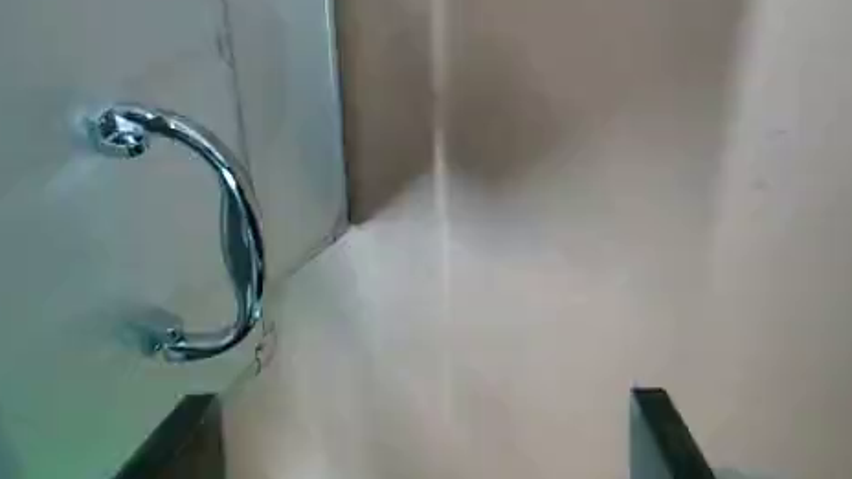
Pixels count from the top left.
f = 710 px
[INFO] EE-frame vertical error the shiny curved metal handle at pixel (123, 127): Up: 48 mm.
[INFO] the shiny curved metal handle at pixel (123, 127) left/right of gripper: Left.
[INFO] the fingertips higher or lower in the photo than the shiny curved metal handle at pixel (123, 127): Lower.
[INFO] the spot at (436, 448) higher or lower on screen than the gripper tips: Lower.
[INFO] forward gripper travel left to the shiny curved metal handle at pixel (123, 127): 131 mm.
